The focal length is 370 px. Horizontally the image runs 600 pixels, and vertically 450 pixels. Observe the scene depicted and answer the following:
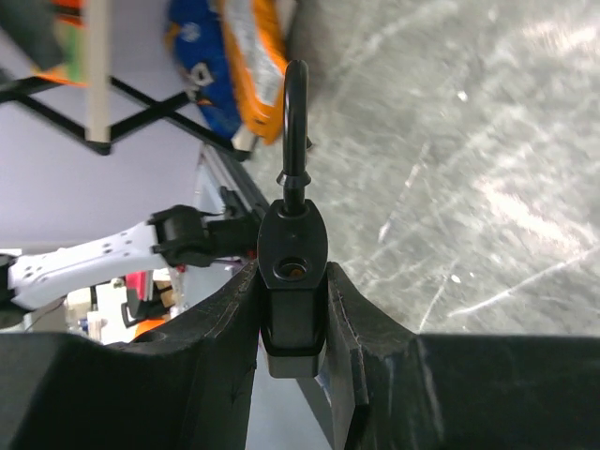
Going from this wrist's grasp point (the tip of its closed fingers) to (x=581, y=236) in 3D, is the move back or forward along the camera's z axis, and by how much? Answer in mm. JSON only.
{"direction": "forward", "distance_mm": 70}

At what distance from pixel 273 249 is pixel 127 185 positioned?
77.3 centimetres

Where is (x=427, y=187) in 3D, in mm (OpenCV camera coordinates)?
(103, -31, 314)

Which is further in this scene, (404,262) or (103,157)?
(103,157)

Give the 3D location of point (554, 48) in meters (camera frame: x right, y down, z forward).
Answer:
(0.154, -0.109, 0.227)

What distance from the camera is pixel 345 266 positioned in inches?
16.39

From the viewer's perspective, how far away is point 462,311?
29.1 centimetres

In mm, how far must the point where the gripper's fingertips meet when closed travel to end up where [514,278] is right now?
184

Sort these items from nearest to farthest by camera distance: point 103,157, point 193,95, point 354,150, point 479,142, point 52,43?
point 52,43 < point 479,142 < point 354,150 < point 193,95 < point 103,157

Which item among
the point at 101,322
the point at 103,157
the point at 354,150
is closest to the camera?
the point at 354,150

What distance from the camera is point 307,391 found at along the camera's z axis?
492 millimetres

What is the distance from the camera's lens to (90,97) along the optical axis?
444mm

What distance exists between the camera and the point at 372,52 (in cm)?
36.1

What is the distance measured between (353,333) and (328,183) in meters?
0.36

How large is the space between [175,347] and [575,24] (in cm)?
27.6

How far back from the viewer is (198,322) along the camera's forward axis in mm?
84

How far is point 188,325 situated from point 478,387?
0.07m

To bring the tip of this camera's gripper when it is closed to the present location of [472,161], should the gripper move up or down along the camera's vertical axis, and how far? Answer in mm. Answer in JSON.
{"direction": "up", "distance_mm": 65}

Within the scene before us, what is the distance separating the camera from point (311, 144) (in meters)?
0.46

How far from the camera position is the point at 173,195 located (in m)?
0.87

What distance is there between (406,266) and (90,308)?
288.6cm

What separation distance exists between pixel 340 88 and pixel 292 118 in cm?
30.6

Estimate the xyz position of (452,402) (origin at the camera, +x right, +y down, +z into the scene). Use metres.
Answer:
(0.012, 0.015, 0.030)

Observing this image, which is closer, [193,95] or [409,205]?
[409,205]

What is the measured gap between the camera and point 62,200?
758 millimetres

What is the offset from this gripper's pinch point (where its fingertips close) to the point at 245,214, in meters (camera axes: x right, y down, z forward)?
(-0.100, -0.034, 0.482)

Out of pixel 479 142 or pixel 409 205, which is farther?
pixel 409 205
